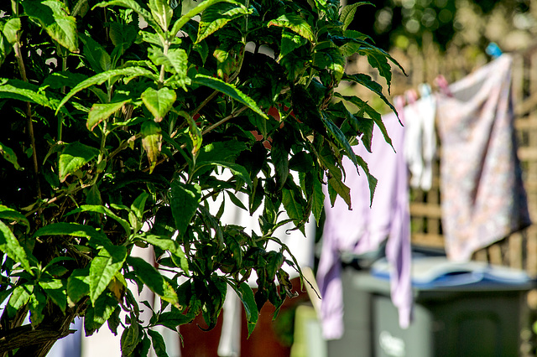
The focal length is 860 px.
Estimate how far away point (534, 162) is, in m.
3.425
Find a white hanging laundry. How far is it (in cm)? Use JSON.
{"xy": [420, 137], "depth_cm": 288.1}
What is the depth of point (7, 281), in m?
1.402
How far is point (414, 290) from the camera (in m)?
2.721
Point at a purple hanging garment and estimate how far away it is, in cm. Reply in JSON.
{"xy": [369, 228], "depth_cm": 282.8}
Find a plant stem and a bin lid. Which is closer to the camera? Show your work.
Plant stem: pixel (28, 115), depth ≈ 139.1 cm
Bin lid: pixel (455, 273), depth ≈ 275.0 cm
Comparison: 139.1 < 275.0
Closer to the camera: plant stem
